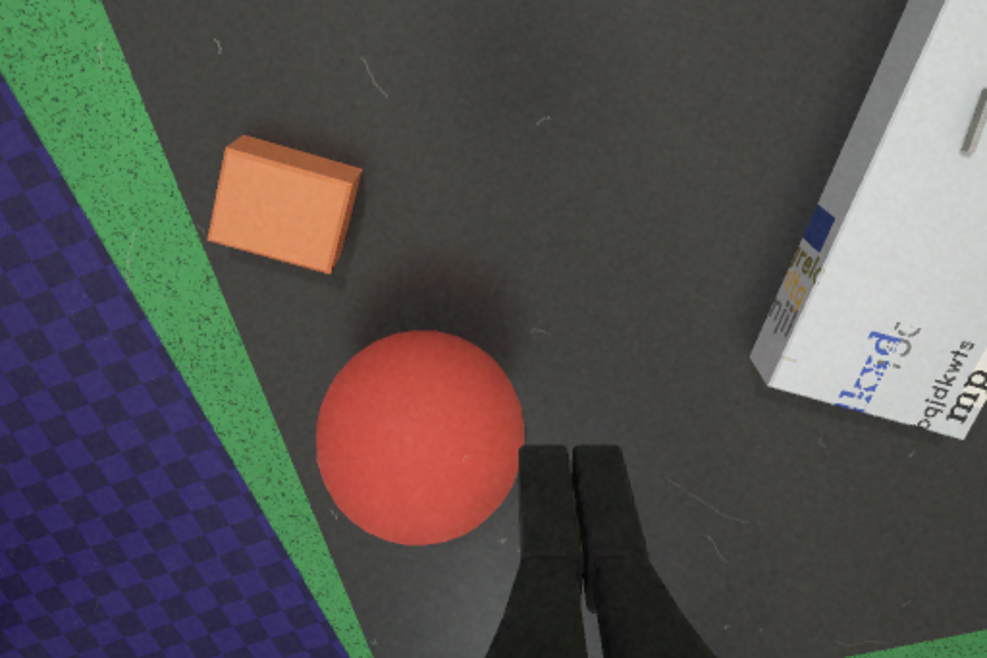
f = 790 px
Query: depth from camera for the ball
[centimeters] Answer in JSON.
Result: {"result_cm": 22.3}
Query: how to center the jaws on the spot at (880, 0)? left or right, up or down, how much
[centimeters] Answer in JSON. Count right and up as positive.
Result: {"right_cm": 10.9, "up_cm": 5.6}
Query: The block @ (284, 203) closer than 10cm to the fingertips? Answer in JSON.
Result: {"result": false}
